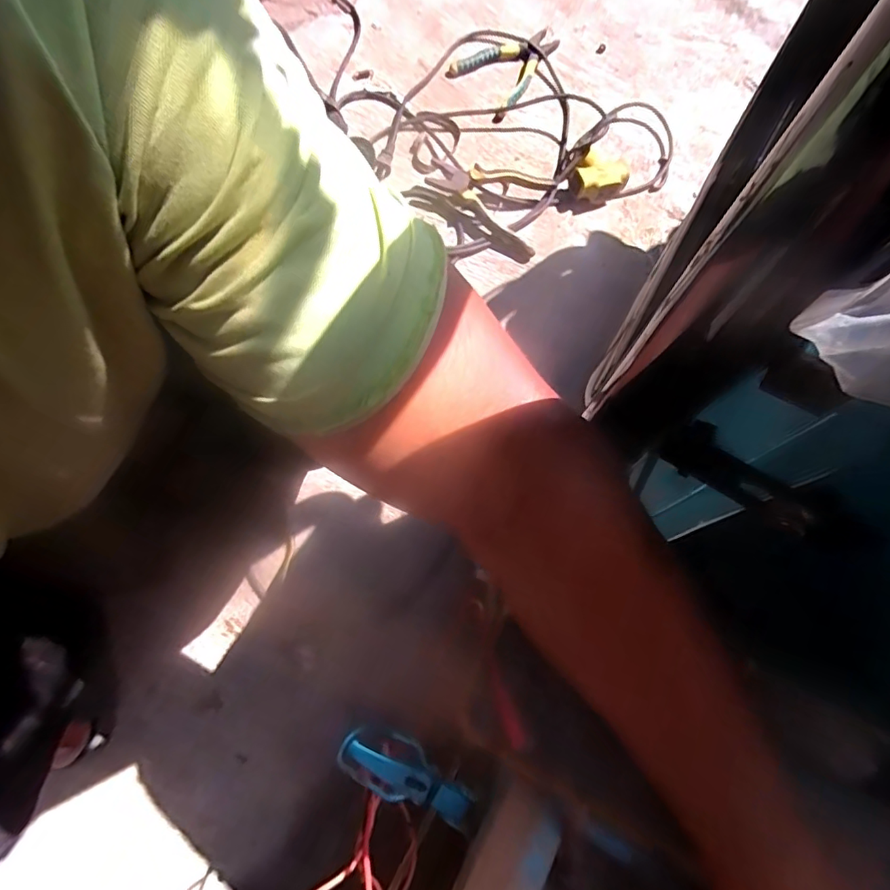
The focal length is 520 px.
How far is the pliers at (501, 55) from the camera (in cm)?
84.4
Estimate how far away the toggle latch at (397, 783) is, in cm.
36.2
